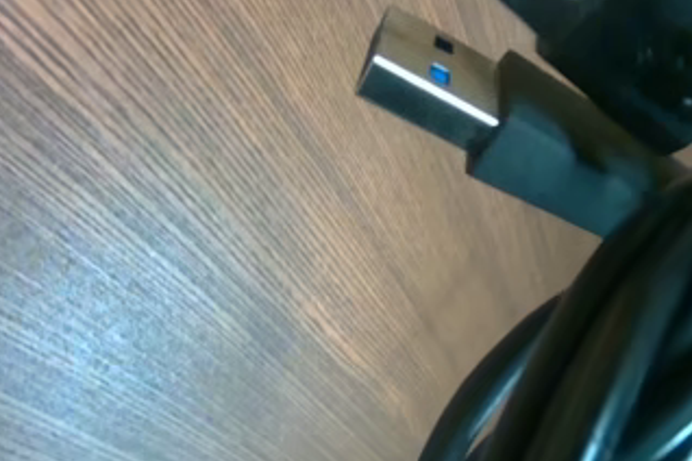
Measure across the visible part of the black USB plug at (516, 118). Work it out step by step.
Physical size ≈ 1.7 cm
Endpoints: (478, 177), (545, 75)
Apparent size = √((545 − 478)² + (177 − 75)²) = 122 px
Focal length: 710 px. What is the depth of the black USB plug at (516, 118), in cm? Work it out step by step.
Distance from the camera = focal length × physical size ÷ apparent size = 710 × 1.7 ÷ 122 = 9.9 cm
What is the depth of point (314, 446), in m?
0.366
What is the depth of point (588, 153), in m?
0.095
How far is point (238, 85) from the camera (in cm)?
24.5
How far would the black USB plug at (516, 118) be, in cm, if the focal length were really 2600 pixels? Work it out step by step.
Distance from the camera = focal length × physical size ÷ apparent size = 2600 × 1.7 ÷ 122 = 36.2 cm
